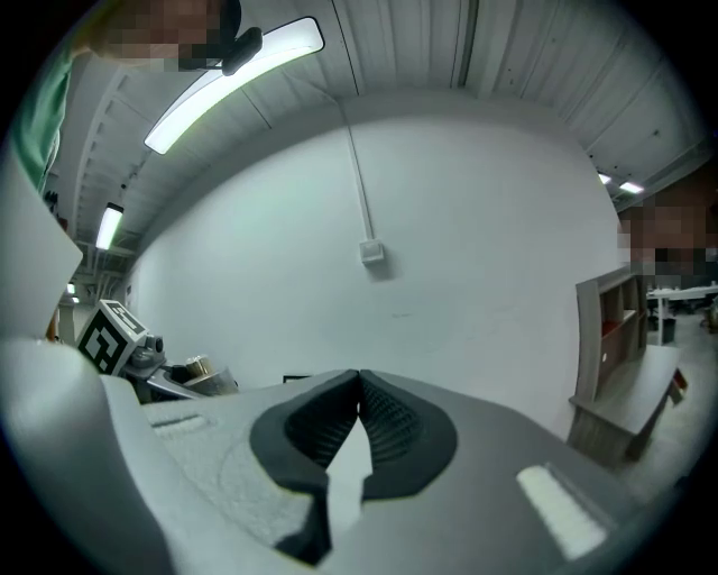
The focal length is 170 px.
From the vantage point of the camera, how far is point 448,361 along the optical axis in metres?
0.594

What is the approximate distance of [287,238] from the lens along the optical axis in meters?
0.772

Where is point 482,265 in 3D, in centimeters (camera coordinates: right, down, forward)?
(50.9, -8.3, 61.5)

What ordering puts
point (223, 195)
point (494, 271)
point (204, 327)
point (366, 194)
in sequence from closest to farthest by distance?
point (494, 271), point (366, 194), point (204, 327), point (223, 195)

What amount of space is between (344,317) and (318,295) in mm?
148

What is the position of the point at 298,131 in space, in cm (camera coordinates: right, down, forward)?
(-41.8, -104.4, 88.1)

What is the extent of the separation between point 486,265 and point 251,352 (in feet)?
3.801

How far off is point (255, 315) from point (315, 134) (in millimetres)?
1137

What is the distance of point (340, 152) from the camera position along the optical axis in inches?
31.18

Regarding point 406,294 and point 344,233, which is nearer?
point 406,294

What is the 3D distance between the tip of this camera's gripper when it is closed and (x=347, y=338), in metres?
0.587

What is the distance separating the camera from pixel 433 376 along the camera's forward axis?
59.5cm

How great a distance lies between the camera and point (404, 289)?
656 millimetres

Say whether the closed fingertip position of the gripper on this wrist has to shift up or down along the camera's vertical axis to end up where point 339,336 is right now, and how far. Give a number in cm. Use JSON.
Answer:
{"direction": "down", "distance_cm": 15.5}

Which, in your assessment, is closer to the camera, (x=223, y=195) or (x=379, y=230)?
(x=379, y=230)

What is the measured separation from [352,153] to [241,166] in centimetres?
84.8

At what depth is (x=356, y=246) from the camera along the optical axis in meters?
0.708

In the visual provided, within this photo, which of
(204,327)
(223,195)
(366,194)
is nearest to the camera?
(366,194)

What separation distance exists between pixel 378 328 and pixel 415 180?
69.3 cm

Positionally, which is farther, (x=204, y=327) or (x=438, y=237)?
(x=204, y=327)

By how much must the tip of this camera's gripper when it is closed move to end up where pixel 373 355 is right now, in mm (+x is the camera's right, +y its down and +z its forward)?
(56, 225, 537)

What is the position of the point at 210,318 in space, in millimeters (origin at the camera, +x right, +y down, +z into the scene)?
(-902, 197, 814)

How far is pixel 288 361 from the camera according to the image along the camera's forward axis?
0.701 meters

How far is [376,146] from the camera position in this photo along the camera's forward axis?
2.500 feet

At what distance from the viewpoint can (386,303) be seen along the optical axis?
2.166ft

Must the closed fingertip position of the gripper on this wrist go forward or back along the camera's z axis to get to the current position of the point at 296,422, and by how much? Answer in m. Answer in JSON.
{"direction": "back", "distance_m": 0.050}

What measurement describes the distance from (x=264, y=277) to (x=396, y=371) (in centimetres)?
73.7
